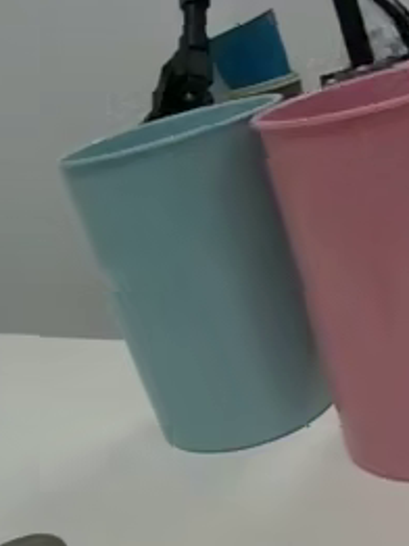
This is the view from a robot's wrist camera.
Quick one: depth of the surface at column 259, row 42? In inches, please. Seen from the camera, the surface at column 259, row 42 lies at a depth of 85.0 in.
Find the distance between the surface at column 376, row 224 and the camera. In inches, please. From where the picture was taken, the surface at column 376, row 224 is about 17.0 in away.
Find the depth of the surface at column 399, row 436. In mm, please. The distance between the lens and the surface at column 399, row 436 is 475 mm.
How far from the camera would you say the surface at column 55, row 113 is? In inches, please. The surface at column 55, row 113 sits 76.5 in from the camera.
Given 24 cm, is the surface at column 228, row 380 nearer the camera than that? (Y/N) N
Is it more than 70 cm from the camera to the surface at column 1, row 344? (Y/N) Y
